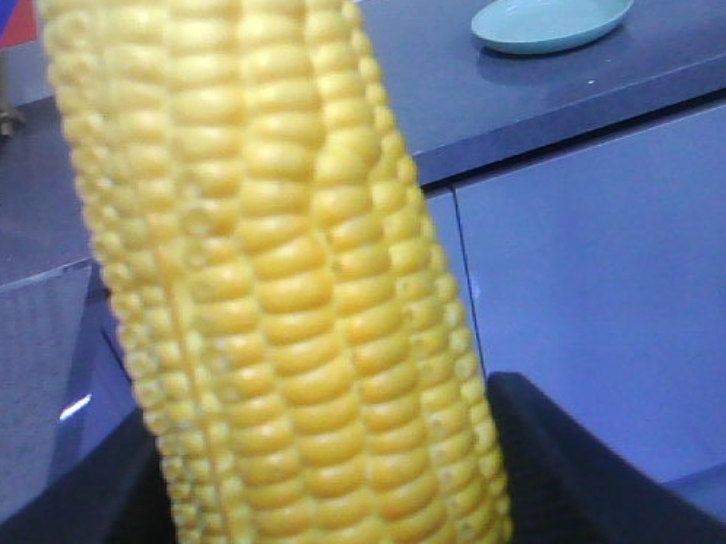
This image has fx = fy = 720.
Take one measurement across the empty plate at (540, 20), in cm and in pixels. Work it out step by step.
True size ≈ 20.4 cm
Edges: (471, 30), (631, 7)
Apparent size = √((631 - 471)² + (30 - 7)²) = 162 px
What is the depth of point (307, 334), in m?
0.081
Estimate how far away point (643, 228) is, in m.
0.944
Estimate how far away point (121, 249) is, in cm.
8.6
